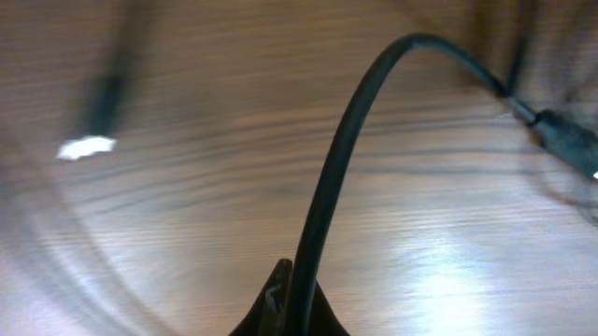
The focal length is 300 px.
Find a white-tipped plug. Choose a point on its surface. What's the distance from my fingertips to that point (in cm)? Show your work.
Where the fingertips would meet: pixel (297, 275), depth ~ 9.5 cm
White-tipped plug: pixel (90, 145), depth ~ 12.2 cm
Ahead = object depth - fingertip depth = 12.2 - 9.5 = 2.7 cm
Right of the fingertips ~ -8.4 cm
Down from the fingertips ~ -4.3 cm
Straight-line distance = sqrt(ahead**2 + right**2 + down**2) = sqrt(2.7**2 + (-8.4)**2 + (-4.3)**2) = 9.8 cm
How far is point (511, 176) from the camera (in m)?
0.14
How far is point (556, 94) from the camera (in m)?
0.12
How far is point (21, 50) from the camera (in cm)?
10.9
